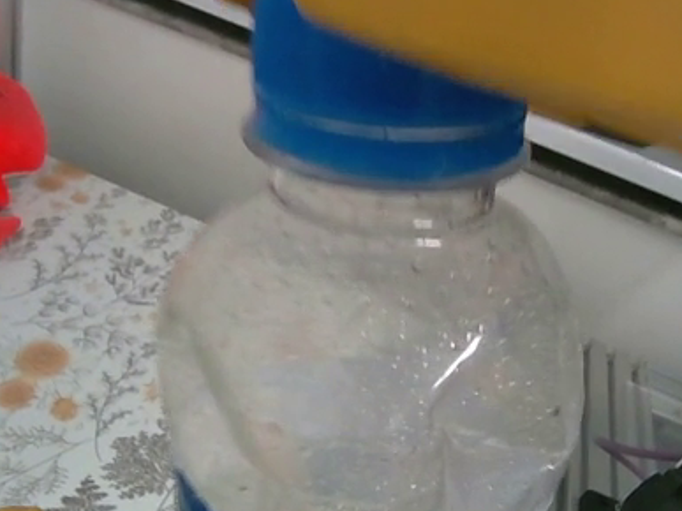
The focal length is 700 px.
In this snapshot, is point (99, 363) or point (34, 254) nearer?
point (99, 363)

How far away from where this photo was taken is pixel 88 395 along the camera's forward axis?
54.5 centimetres

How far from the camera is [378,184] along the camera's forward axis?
69 millimetres

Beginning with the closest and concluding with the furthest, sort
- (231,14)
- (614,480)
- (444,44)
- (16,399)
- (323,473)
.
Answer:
(444,44) → (323,473) → (16,399) → (614,480) → (231,14)

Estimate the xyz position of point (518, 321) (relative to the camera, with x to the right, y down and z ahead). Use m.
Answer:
(0.021, 0.008, 0.080)

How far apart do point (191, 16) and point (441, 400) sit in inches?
31.33

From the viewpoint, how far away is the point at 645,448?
674 mm

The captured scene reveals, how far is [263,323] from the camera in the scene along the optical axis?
0.254 feet

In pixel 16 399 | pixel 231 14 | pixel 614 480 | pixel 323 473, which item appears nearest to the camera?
pixel 323 473

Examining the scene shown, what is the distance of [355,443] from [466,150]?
33mm

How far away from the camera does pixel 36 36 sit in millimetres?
868

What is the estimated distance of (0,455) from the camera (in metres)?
0.484

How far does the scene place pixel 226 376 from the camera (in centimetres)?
8.0

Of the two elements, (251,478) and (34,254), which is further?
(34,254)

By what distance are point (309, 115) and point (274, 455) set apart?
0.038m

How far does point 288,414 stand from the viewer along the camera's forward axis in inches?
2.98

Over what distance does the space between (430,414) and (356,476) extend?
1.0cm

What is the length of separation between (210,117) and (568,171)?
1.390ft

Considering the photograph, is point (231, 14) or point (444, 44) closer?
point (444, 44)

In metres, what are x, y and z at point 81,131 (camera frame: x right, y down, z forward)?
(-0.336, -0.161, 0.914)

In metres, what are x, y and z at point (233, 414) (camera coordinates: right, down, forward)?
(-0.012, 0.018, 0.080)

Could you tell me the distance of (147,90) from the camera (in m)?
0.861

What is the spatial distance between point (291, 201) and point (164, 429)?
1.642 ft
